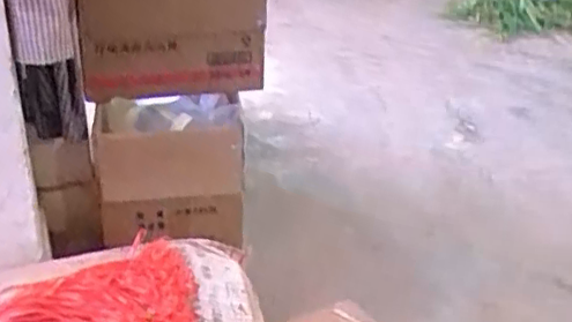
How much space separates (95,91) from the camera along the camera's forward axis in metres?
1.499

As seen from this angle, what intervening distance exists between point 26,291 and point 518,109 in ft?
6.514

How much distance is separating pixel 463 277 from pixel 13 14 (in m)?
0.962

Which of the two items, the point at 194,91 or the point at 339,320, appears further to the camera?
the point at 194,91

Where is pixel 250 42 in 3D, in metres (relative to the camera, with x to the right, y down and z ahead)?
(-0.076, -0.252, 1.447)

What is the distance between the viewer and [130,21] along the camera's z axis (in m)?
1.469

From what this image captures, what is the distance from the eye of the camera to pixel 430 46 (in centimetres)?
276.3

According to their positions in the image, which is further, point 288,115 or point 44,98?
point 288,115

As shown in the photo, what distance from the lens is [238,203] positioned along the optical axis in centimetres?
147.6

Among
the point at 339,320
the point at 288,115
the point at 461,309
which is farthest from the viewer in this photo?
the point at 288,115

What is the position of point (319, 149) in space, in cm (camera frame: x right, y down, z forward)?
(10.2, -3.5, 207.3)

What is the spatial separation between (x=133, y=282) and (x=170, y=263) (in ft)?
0.252

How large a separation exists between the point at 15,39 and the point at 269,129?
1.176m

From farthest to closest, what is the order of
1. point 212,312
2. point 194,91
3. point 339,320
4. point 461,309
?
point 194,91, point 461,309, point 212,312, point 339,320

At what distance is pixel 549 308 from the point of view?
1.292 metres

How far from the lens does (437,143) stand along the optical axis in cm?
241.3

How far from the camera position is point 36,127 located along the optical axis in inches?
55.28

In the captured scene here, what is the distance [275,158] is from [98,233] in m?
0.752

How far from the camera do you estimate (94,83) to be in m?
1.500

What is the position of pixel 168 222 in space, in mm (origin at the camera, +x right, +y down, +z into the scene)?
(-251, 130, 1480)

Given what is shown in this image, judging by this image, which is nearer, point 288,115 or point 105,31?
point 105,31

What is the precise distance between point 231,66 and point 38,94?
0.397 m

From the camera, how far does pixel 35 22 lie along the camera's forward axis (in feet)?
3.393
